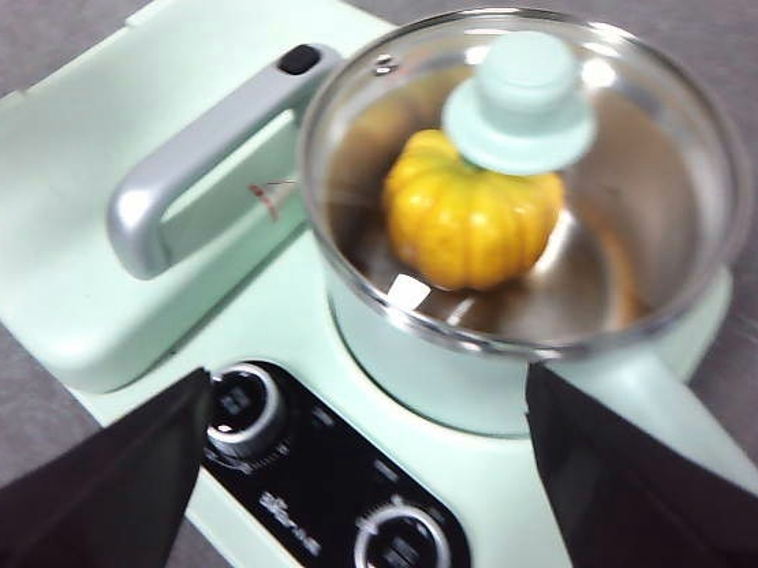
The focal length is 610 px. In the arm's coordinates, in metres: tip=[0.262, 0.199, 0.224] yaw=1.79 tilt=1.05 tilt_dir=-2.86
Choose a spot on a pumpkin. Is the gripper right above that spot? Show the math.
Pumpkin: at (470, 225)
Where the gripper would land: (402, 539)
Error right in the picture ≈ 0.033 m
Error up in the picture ≈ 0.112 m
Picture right, in the arm's axes = (cos(yaw), sin(yaw)) = (cos(1.79), sin(1.79)) = (-0.217, 0.976)
Picture up, in the arm's axes = (-sin(yaw), cos(yaw)) = (-0.976, -0.217)
Move = error right × picture right + error up × picture up = 0.033 × (-0.217, 0.976) + 0.112 × (-0.976, -0.217) = (-0.116, 0.008) m
Goal = tip + move = (0.262, 0.199) + (-0.116, 0.008) = (0.146, 0.207) m
Distance to move = √((-0.116)² + 0.008²) = 0.116 m
Lined up (within 0.02 m)? 0.116 ≥ 0.02, so no
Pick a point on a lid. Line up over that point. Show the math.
Lid: at (519, 119)
Where the gripper would land: (402, 539)
Error right in the picture ≈ 0.045 m
Error up in the picture ≈ 0.097 m
Picture right, in the arm's axes = (cos(yaw), sin(yaw)) = (cos(1.79), sin(1.79)) = (-0.217, 0.976)
Picture up, in the arm's axes = (-sin(yaw), cos(yaw)) = (-0.976, -0.217)
Move = error right × picture right + error up × picture up = 0.045 × (-0.217, 0.976) + 0.097 × (-0.976, -0.217) = (-0.104, 0.023) m
Goal = tip + move = (0.262, 0.199) + (-0.104, 0.023) = (0.158, 0.222) m
Distance to move = √((-0.104)² + 0.023²) = 0.107 m
Already lined up (within 0.02 m)? 0.107 ≥ 0.02, so no
